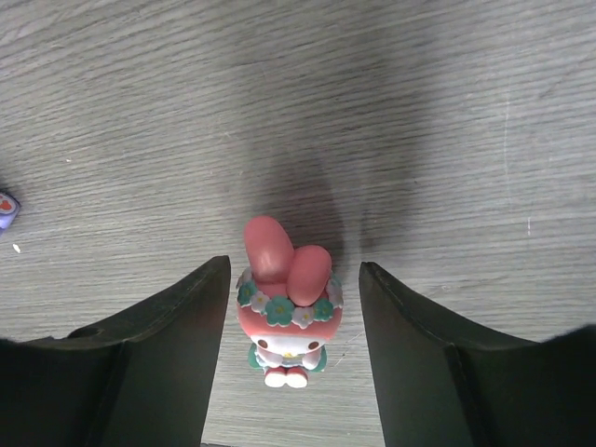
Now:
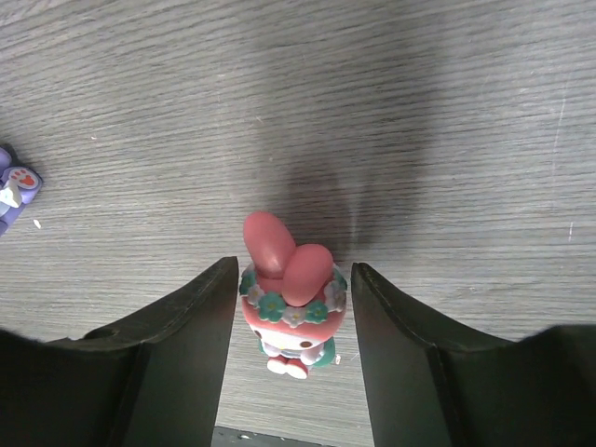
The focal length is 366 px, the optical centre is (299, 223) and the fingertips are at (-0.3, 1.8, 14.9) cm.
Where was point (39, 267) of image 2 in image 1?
[21, 292]
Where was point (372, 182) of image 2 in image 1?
[339, 190]
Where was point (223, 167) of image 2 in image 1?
[196, 182]
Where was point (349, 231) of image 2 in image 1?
[325, 237]
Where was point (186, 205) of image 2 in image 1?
[163, 221]
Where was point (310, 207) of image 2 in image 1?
[282, 216]
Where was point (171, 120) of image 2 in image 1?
[143, 139]
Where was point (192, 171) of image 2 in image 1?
[166, 188]
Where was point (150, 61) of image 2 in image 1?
[119, 84]
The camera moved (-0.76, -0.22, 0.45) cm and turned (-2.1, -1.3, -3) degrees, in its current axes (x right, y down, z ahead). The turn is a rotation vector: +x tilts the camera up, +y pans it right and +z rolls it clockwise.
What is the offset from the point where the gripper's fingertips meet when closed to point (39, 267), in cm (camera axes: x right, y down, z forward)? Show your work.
Same point in image 1: (21, 292)
Lens distortion: small
Without the rotation = (21, 292) rotated by (2.1, 1.3, 3) degrees = (33, 263)
Parallax in x = 33 - 39 = -6 px, too small to triangulate
Depth by eye ~ 22.8 cm
Right of the camera ~ -16.4 cm
Down from the camera ~ 2.8 cm
From the fingertips = (right, down, depth) - fingertips = (-16.4, 2.8, 22.8) - (-0.3, 1.8, 14.9) = (-16.1, 1.0, 7.9) cm
Between the fingers? no
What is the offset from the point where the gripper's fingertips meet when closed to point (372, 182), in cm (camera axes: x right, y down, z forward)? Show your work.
Same point in image 1: (339, 190)
Lens distortion: small
Without the rotation = (339, 190) rotated by (2.1, 1.3, 3) degrees = (350, 179)
Parallax in x = 350 - 372 = -22 px
Pixels from centre = 350 - 299 = 51 px
Depth = (focal length * move right - pixels from centre * move ahead) / parallax = (366 * (-0.76) - 51 * 0.45) / (-22) = (-278.16 - 22.95) / (-22) = -301.11 / (-22) = 13.7 cm
Right of the camera = (x - centre x) * depth / focal length = (372 - 299) * 13.7 / 366 = 2.7 cm
Down from the camera = (y - centre y) * depth / focal length = (182 - 223) * 13.7 / 366 = -1.5 cm
From the fingertips = (right, down, depth) - fingertips = (2.7, -1.5, 13.7) - (-0.3, 1.8, 14.9) = (3.0, -3.3, -1.2) cm
Between the fingers? no
